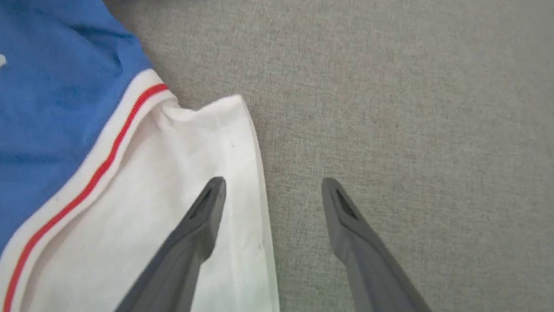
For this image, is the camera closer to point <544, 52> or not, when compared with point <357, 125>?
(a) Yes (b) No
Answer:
(b) No
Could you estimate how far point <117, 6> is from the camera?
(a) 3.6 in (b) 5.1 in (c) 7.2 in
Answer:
(c) 7.2 in
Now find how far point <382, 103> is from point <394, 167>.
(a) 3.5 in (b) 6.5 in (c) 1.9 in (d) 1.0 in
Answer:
(c) 1.9 in
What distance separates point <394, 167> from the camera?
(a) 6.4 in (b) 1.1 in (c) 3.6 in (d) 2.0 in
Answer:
(a) 6.4 in
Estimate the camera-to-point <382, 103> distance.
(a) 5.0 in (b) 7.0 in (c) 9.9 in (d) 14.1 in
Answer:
(b) 7.0 in
